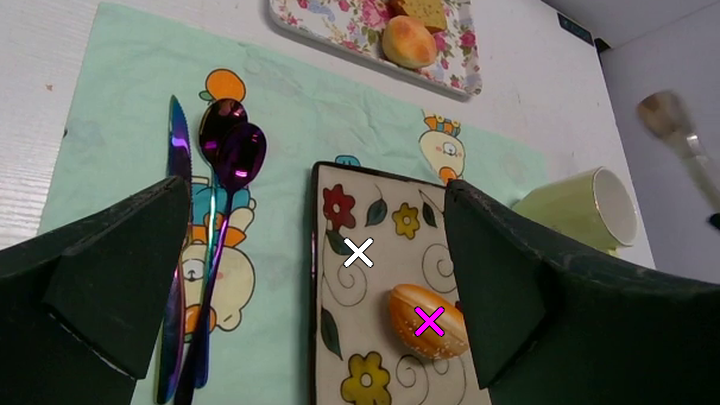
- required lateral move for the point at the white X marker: Right.
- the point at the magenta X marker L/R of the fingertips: Right.
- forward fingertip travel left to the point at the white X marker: 99 millimeters.
